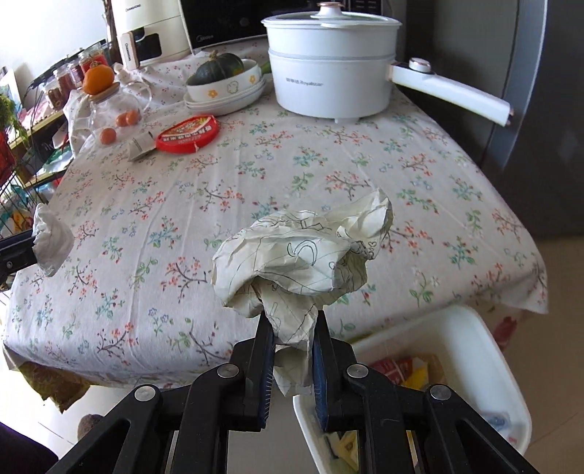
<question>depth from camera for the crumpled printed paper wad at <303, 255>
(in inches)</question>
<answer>3.8</answer>
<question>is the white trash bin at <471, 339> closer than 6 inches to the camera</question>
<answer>nope</answer>
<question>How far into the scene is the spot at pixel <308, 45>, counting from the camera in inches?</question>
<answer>12.0</answer>
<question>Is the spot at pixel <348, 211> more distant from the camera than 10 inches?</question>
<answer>nope</answer>
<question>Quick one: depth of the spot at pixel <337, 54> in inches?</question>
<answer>12.0</answer>
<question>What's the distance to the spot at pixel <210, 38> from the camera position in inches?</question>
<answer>17.7</answer>
